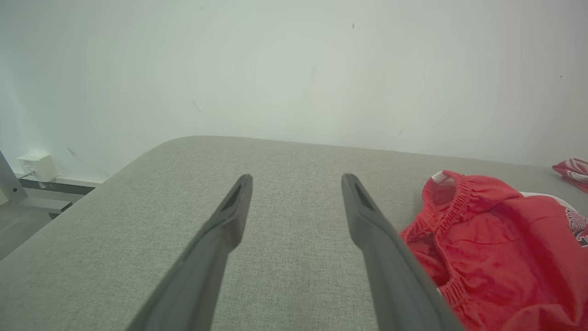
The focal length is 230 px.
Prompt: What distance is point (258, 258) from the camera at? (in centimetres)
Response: Around 22.4 centimetres

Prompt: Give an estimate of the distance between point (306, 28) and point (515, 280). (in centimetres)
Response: Around 58.7 centimetres

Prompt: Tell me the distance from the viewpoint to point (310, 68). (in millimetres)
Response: Around 566 millimetres

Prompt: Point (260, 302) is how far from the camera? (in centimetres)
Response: Around 19.1 centimetres

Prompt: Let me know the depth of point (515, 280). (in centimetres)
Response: Around 19.6 centimetres

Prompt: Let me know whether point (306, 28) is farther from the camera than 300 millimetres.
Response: Yes

